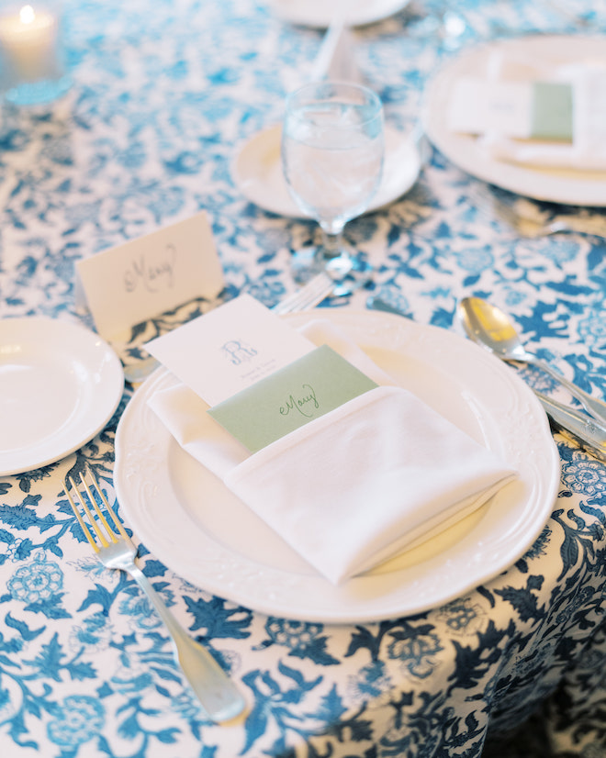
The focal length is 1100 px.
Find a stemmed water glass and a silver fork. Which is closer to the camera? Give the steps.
Stemmed water glass: pixel (331, 169), depth ≈ 82.9 cm
Silver fork: pixel (183, 643), depth ≈ 64.9 cm
Compare the depths: 64.9 < 82.9
Closer to the camera: silver fork
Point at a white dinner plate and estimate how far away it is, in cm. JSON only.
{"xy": [397, 584], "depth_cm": 64.6}
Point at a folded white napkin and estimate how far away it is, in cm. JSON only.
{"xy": [347, 470], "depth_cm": 69.0}
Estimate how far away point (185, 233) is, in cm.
88.6
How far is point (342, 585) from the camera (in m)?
0.645
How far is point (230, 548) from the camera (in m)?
0.677
